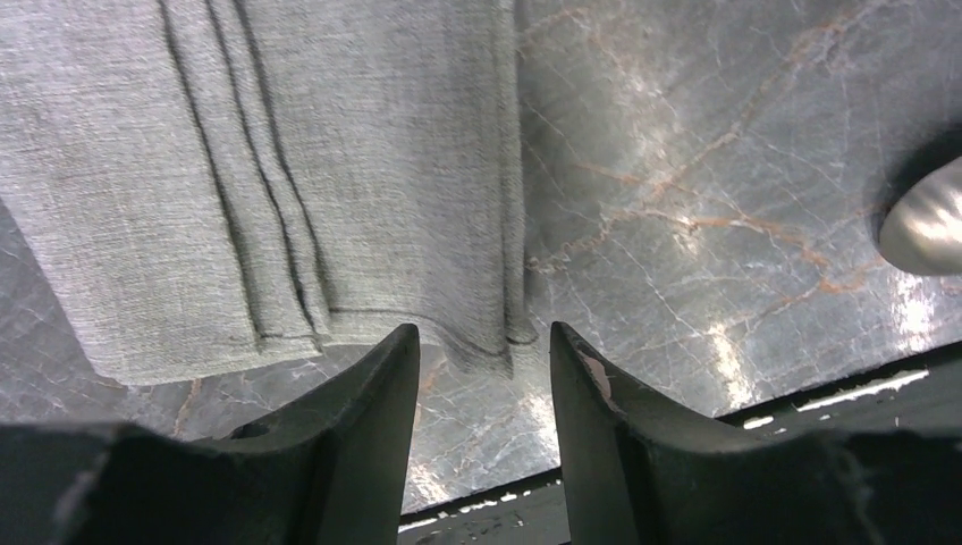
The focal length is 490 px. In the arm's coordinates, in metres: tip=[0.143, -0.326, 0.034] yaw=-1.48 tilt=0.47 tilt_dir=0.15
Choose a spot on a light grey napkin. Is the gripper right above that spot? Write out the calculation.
Light grey napkin: pixel (262, 164)
Spot straight below the gripper: (483, 308)
Gap right in the image ≈ -0.066 m
Gap up in the image ≈ 0.048 m
Image right, in the arm's axes = (cos(yaw), sin(yaw)) = (cos(-1.48), sin(-1.48)) = (0.091, -0.996)
Image up, in the arm's axes = (-sin(yaw), cos(yaw)) = (0.996, 0.091)
Move = gap right × image right + gap up × image up = -0.066 × (0.091, -0.996) + 0.048 × (0.996, 0.091) = (0.042, 0.070) m
Target = tip + move = (0.143, -0.326) + (0.042, 0.070) = (0.185, -0.256) m
Length of the move = √(0.042² + 0.070²) = 0.082 m
Lined up (within 0.02 m)? 0.082 ≥ 0.02, so no
